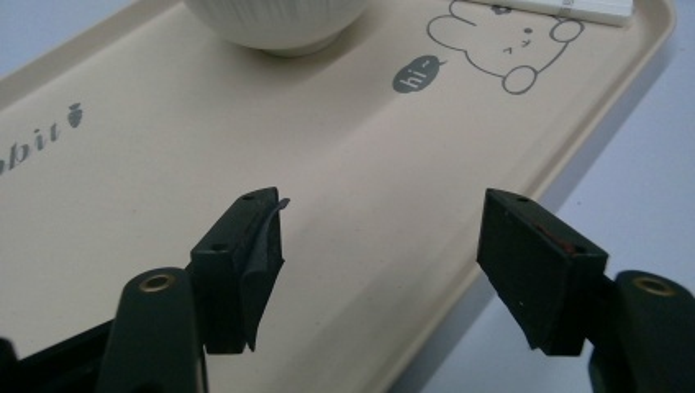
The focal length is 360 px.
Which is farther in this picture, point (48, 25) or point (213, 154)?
point (48, 25)

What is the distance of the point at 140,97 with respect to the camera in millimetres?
225

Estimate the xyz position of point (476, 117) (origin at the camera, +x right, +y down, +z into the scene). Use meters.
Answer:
(0.069, -0.043, 0.192)

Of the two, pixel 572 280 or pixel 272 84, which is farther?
pixel 272 84

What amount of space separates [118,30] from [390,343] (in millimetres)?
294

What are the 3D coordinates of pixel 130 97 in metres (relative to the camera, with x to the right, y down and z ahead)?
(-0.139, -0.064, 0.226)

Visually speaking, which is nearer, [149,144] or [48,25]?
[149,144]

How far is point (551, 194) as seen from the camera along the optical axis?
0.172m

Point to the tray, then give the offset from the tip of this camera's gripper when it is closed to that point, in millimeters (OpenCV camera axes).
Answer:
(345, 213), offset (-11, 1, 59)

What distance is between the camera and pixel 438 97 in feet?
0.658

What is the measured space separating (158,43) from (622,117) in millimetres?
305

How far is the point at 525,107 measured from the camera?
0.191 m

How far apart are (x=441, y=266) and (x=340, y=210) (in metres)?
0.054

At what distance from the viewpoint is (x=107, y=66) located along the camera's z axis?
24.7cm

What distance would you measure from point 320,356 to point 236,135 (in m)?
0.129

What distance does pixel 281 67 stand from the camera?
0.226 meters

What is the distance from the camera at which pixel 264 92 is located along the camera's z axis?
217mm

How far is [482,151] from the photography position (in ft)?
0.596
